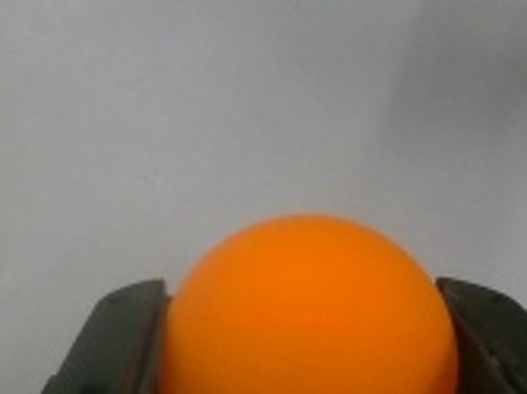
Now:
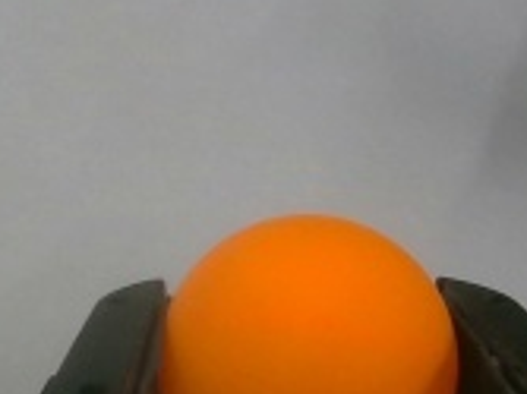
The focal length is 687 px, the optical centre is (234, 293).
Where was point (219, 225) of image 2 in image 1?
[63, 232]
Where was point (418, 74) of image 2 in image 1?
[309, 30]
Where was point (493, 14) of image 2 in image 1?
out of view
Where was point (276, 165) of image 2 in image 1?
[136, 152]
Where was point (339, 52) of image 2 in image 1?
[214, 12]
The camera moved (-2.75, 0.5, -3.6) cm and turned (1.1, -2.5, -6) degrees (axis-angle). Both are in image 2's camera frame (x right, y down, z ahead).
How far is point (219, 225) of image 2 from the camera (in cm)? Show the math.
Match in image 1: (63, 232)
Lens distortion: small
Without the rotation = (63, 232) rotated by (-1.1, 2.5, 6) degrees = (101, 230)
Parallax in x = 101 - 219 = -118 px
Pixels from centre = 101 - 234 = -133 px
Depth = (focal length × move right - pixels from centre × move ahead) / parallax = (687 × (-2.75) - (-133) × (-3.6)) / (-118) = (-1889.25 - 478.8) / (-118) = -2368.05 / (-118) = 20.1 cm
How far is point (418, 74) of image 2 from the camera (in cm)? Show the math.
Match in image 1: (309, 30)
Lens distortion: small
Without the rotation = (309, 30) rotated by (-1.1, 2.5, 6) degrees = (365, 54)
Parallax in x = 365 - 418 = -53 px
Pixels from centre = 365 - 234 = 131 px
Depth = (focal length × move right - pixels from centre × move ahead) / parallax = (687 × (-2.75) - 131 × (-3.6)) / (-53) = (-1889.25 - (-471.6)) / (-53) = -1417.65 / (-53) = 26.7 cm
